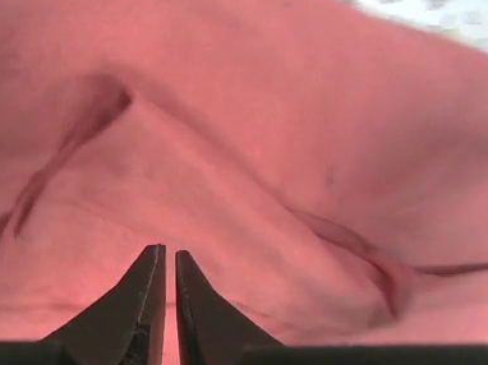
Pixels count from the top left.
Current distance from fingertips to the cloth at pixel x=373, y=181? Use cm.

14.7

